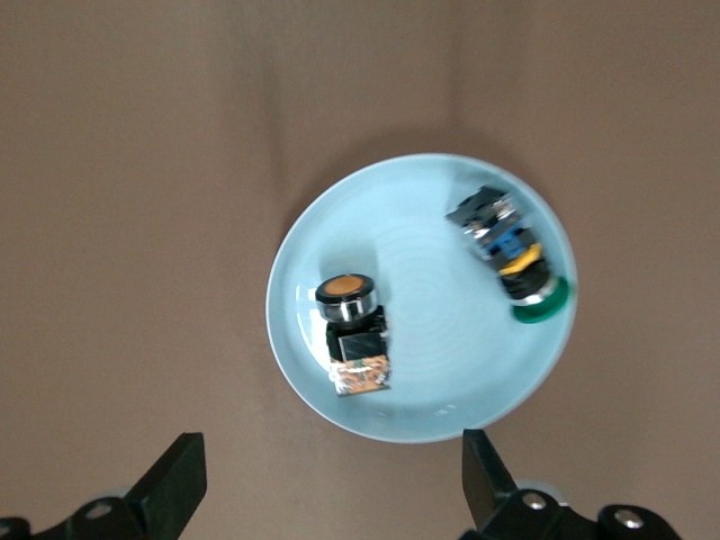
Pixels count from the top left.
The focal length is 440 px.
Where along the depth axis is the light-blue plate @ x=438, y=325, counting from the camera (centimeters)? Round it.
Answer: It's about 29 cm away.
Is the orange switch @ x=350, y=332 nearer than 10 cm to the camera or not?
Answer: no
Under 53 cm from the camera, the point at x=59, y=124?
Answer: yes
Camera-to-point at x=703, y=291 range (centimeters)? Round it.
Answer: About 29 cm from the camera.
Less than 16 cm from the camera: is that where the point at x=241, y=374 is?
Answer: no
Tell me how far into the scene the point at x=79, y=64 sits, measured from the camera. Measure in centimeters. Round it.
Answer: Roughly 22 cm.
Is the separation between the point at x=311, y=187 and the camera under 16 cm?
Answer: no
Checking: how far is the point at x=516, y=127 from my camera right now (centimeters)? Round it.
Answer: About 25 cm.
